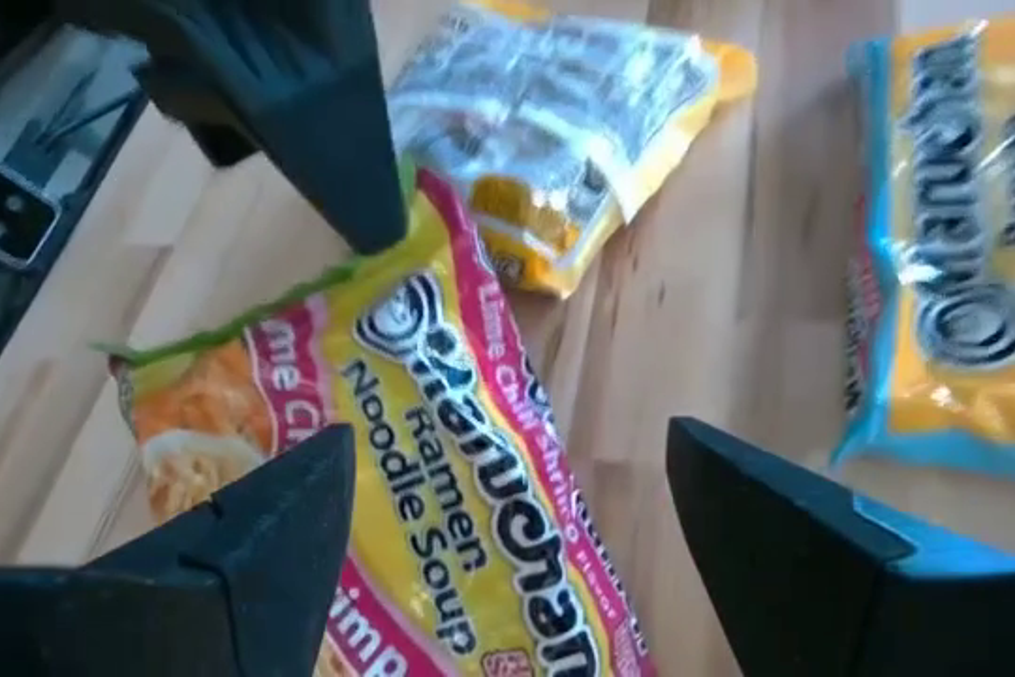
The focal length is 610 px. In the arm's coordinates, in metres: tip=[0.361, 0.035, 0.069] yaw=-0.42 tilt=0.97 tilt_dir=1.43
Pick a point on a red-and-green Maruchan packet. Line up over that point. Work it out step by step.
Red-and-green Maruchan packet: pixel (448, 452)
Spot straight below the gripper: (549, 480)
Error right in the picture ≈ -0.020 m
Error up in the picture ≈ 0.005 m
Picture right, in the arm's axes = (cos(yaw), sin(yaw)) = (cos(-0.42), sin(-0.42)) = (0.913, -0.408)
Picture up, in the arm's axes = (-sin(yaw), cos(yaw)) = (0.408, 0.913)
Move = error right × picture right + error up × picture up = -0.020 × (0.913, -0.408) + 0.005 × (0.408, 0.913) = (-0.016, 0.013) m
Target = tip + move = (0.361, 0.035) + (-0.016, 0.013) = (0.345, 0.048) m
Distance to move = √((-0.016)² + 0.013²) = 0.021 m
Already lined up (within 0.02 m)? 0.021 ≥ 0.02, so no
